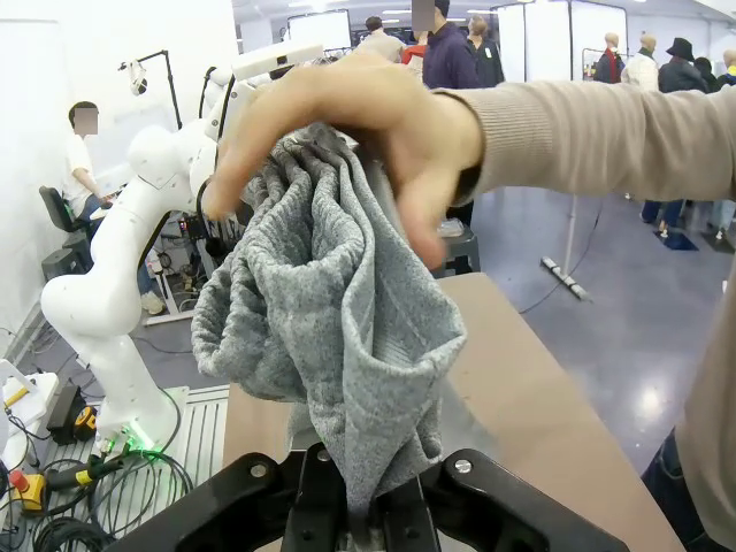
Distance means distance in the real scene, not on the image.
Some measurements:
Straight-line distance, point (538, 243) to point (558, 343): one hundred sixteen centimetres.
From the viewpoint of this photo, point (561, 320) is two hundred fifteen centimetres away.
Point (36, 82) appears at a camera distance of two hundred forty-one centimetres.
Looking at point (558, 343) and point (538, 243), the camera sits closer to point (558, 343).
